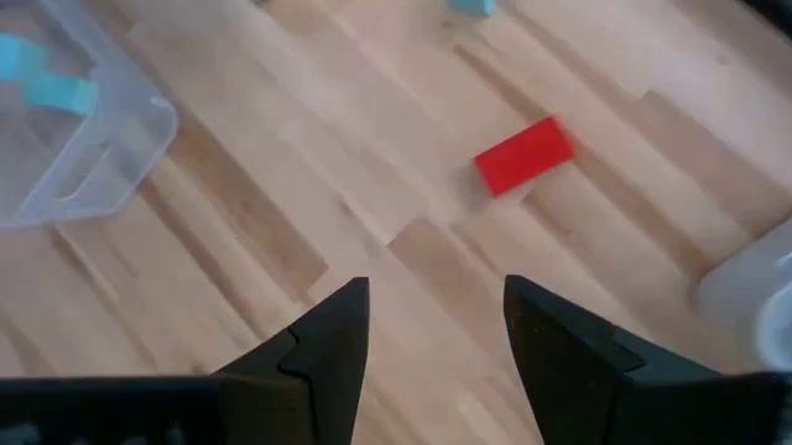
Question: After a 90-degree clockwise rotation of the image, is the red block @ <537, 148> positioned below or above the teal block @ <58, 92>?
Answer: below

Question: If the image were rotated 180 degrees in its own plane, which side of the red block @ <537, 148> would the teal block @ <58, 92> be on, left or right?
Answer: right

